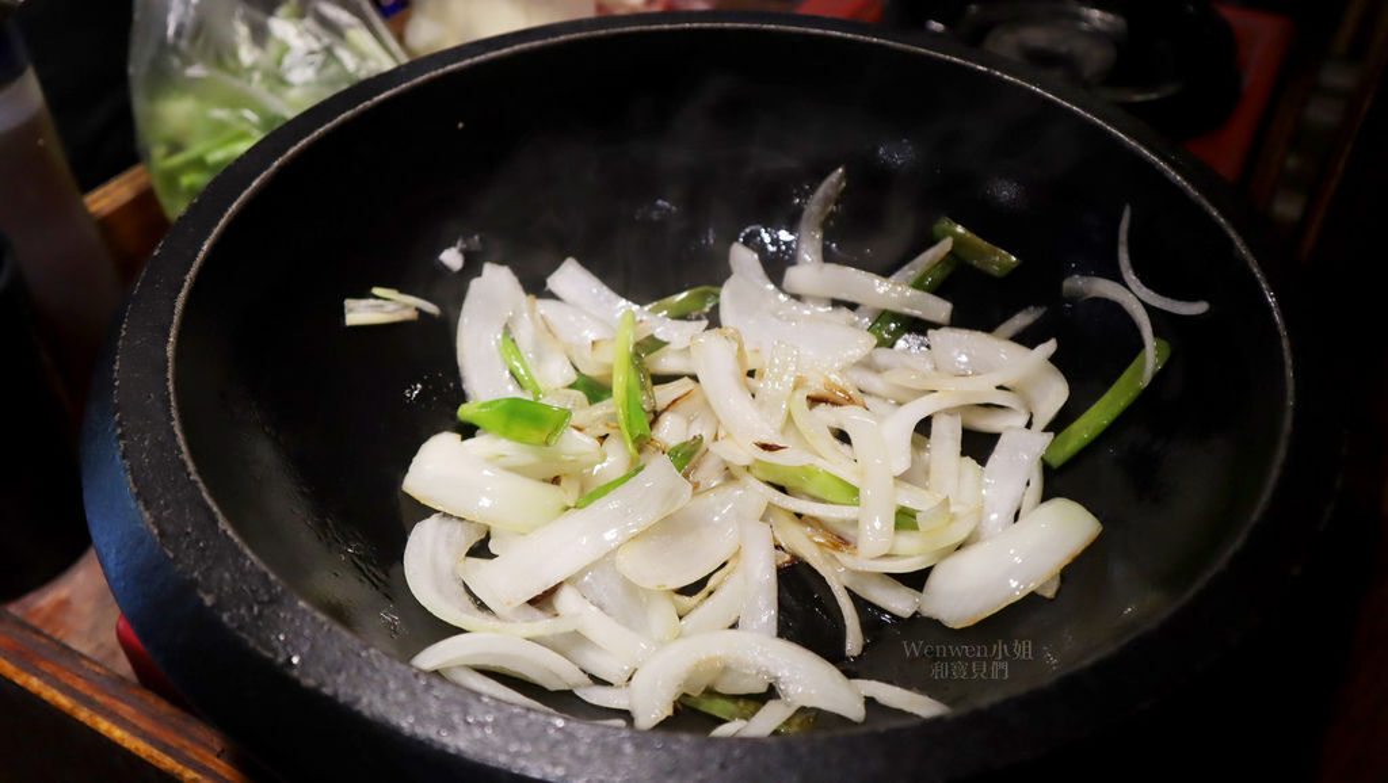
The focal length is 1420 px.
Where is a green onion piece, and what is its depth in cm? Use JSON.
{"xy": [822, 487], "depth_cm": 40.8}
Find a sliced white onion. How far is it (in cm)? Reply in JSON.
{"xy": [742, 656], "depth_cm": 36.5}
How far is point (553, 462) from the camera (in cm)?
41.7
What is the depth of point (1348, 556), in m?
0.528
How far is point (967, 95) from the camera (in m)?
0.457
